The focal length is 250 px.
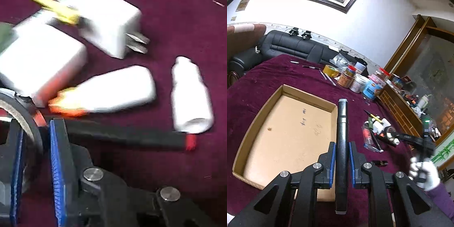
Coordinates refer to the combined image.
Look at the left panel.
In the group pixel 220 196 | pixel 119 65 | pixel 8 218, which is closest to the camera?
pixel 8 218

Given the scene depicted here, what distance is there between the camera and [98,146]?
0.183 metres

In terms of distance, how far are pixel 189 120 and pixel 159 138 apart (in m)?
0.027

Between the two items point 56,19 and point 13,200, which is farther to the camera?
point 56,19

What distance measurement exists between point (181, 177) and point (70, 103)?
0.099 m

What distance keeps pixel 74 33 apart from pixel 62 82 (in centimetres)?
6.4

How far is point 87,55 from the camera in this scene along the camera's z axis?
0.716ft

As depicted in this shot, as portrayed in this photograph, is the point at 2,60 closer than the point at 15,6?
Yes

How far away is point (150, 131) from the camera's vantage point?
0.177m

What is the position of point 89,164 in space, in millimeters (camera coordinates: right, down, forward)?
(-8, 18, 90)

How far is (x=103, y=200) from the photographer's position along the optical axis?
0.072 metres

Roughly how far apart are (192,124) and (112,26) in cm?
9.7

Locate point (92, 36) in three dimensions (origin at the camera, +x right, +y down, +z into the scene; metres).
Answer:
(-0.018, -0.069, 0.219)

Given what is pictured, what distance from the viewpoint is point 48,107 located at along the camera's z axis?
0.610 ft

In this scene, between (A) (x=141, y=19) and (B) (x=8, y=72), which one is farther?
(A) (x=141, y=19)

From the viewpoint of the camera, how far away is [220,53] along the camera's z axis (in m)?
0.225

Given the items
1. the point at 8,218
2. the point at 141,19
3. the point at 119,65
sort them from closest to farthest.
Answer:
the point at 8,218 → the point at 119,65 → the point at 141,19

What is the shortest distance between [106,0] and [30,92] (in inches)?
3.74

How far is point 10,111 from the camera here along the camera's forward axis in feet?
0.391

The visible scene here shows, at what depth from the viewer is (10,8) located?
24.2cm

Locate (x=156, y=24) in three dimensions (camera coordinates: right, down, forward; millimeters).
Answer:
(46, -84, 237)

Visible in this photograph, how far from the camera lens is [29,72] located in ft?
0.586

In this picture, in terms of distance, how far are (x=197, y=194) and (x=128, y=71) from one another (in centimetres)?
10.5
